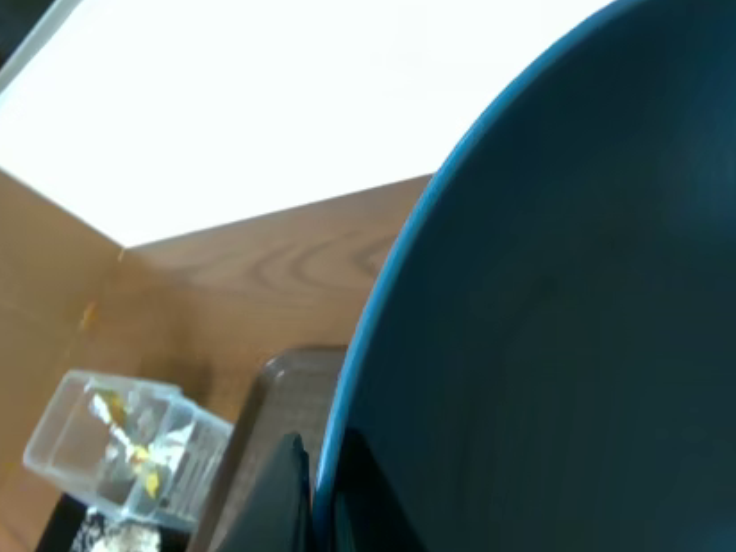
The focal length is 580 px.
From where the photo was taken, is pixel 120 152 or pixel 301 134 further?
pixel 120 152

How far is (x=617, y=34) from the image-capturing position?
113 mm

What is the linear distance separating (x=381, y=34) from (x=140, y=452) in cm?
50.8

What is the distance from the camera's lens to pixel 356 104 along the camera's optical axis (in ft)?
1.911

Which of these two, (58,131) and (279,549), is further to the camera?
(58,131)

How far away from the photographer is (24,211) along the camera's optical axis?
1033 millimetres

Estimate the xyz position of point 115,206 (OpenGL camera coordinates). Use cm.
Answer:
(-45.4, 12.5, -99.6)

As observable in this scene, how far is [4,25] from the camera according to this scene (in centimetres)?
69.5

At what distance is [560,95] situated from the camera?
0.114 meters

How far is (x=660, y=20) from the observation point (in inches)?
4.54

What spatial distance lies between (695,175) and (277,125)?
56.5cm

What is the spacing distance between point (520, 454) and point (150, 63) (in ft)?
2.057

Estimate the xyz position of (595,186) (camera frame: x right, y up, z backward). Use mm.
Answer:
(49, 19, -130)

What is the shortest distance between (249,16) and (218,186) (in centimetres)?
33.4

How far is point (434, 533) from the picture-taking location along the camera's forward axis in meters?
0.114

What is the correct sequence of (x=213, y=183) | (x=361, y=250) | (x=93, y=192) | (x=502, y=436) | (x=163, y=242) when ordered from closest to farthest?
1. (x=502, y=436)
2. (x=361, y=250)
3. (x=213, y=183)
4. (x=93, y=192)
5. (x=163, y=242)

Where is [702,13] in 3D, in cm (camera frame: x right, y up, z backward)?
(6.5, 5.1, -11.8)

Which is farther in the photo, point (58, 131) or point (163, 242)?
point (163, 242)

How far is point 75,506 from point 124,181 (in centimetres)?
48.8

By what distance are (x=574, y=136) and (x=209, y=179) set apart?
742mm

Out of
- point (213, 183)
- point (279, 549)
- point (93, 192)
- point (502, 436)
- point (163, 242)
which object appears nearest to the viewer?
point (279, 549)

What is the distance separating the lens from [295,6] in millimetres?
495

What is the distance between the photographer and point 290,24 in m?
0.515
